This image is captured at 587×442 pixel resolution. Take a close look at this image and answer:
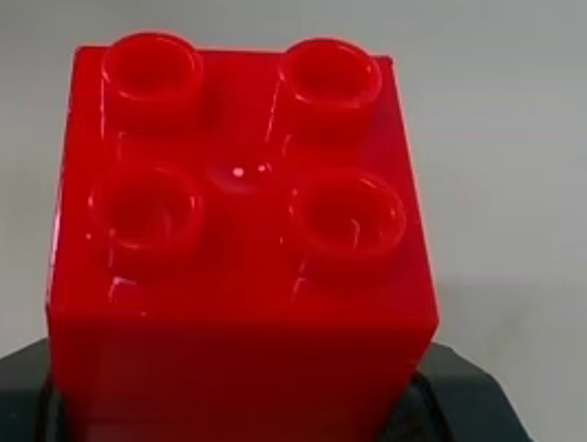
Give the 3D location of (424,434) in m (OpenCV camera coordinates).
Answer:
(0.011, 0.018, 0.075)

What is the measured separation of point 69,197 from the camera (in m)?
0.076

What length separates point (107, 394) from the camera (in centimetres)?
7.8

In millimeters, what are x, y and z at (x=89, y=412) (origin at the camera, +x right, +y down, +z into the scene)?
(-19, 18, 80)

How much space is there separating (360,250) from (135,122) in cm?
2.4

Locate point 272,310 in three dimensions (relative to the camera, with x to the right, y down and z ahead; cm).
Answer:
(-0.2, 0.7, 7.1)

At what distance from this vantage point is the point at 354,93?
0.283 feet

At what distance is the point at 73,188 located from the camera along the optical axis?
0.077 meters

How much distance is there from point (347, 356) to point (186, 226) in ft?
0.057

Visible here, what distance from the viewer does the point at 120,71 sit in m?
0.083

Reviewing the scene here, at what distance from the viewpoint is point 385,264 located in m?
0.073

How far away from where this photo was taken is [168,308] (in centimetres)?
7.0

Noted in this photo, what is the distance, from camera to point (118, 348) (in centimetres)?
7.3

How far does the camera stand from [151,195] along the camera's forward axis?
75 mm

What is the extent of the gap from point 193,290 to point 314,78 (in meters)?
0.026
